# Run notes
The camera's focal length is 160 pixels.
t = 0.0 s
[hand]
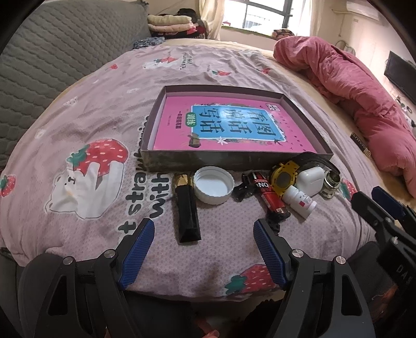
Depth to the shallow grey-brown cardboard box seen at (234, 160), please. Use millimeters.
208

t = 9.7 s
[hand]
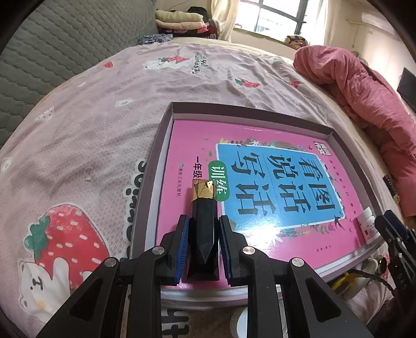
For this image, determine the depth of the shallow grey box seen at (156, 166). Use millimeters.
149

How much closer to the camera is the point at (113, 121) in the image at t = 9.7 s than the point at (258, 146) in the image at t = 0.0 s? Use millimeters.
42

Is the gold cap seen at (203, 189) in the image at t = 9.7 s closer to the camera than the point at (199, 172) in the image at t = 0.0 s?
yep

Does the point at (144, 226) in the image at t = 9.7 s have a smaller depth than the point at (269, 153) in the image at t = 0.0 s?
yep

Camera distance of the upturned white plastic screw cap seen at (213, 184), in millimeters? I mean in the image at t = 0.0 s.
204

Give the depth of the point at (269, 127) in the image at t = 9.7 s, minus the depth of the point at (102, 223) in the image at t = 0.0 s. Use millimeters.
74

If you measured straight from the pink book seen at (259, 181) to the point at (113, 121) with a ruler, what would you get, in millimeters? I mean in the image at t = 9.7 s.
225

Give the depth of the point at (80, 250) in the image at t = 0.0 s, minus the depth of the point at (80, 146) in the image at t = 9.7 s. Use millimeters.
-27

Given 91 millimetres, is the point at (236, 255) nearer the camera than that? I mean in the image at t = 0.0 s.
nope

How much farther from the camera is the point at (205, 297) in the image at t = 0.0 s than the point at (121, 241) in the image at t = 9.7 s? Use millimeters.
33

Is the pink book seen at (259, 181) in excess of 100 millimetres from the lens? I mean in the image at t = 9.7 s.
yep

